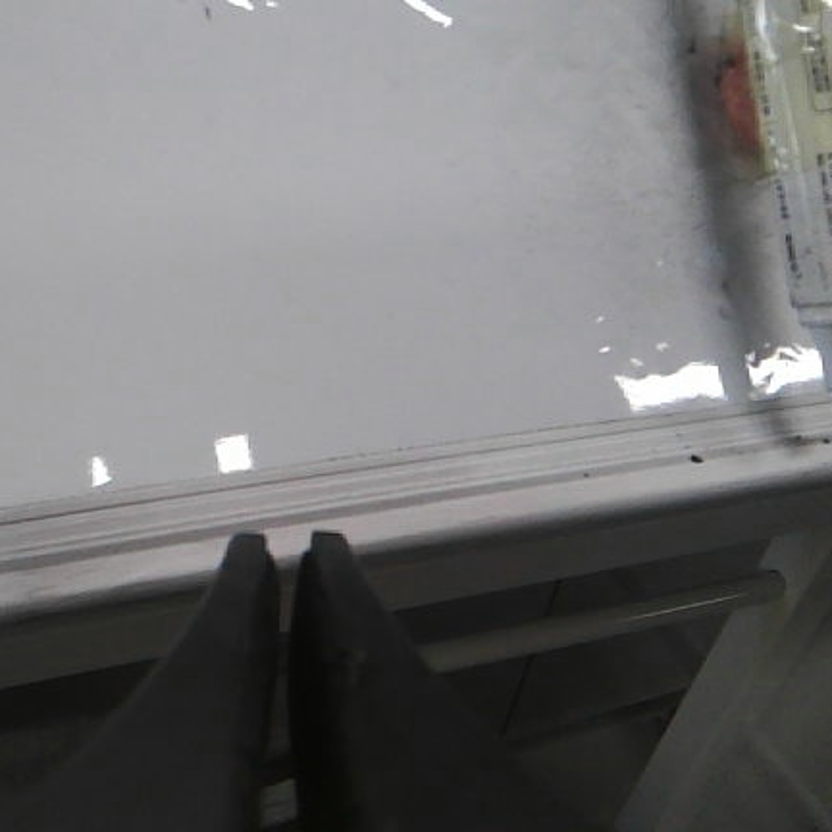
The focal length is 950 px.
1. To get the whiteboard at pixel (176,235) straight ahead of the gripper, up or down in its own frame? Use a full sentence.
In the tool frame, pointing straight at the whiteboard at pixel (176,235) requires the gripper to move up.
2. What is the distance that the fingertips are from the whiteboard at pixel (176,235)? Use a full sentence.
Distance from the claw tips to the whiteboard at pixel (176,235) is estimated at 8.4 cm.
